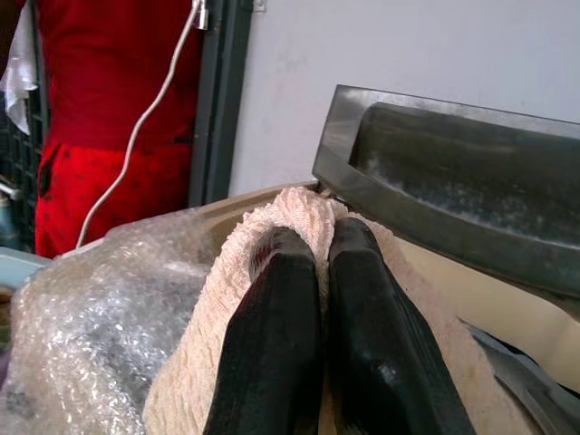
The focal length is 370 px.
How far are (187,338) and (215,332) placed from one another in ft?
0.049

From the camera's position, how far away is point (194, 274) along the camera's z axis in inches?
10.34

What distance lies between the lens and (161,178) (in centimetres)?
86.8

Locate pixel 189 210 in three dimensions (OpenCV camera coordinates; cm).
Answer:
(-10.5, -0.2, 37.5)

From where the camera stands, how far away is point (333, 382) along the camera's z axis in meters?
0.068

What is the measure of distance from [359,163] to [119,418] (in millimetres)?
376

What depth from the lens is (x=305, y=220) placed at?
94 mm

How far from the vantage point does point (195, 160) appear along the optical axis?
882 mm

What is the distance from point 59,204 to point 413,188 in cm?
76.1

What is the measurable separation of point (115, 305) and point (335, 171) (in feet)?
1.086

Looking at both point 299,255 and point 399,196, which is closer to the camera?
point 299,255

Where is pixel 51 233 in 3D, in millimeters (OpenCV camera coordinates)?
(-557, 48, 843)

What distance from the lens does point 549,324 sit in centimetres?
35.9

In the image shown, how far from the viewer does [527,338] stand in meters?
0.373

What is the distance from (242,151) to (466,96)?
48.8 centimetres

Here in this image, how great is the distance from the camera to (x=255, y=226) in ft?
0.335

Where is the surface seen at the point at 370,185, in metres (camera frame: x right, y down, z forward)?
(0.098, -0.034, 0.468)

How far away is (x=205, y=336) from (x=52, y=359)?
0.572 ft

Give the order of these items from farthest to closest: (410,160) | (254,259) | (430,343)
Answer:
(410,160) → (254,259) → (430,343)

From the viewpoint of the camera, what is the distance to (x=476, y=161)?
39.8cm

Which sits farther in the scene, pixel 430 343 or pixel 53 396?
pixel 53 396

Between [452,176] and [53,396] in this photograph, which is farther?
[452,176]

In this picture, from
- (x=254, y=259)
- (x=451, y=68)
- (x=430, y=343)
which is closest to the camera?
(x=430, y=343)
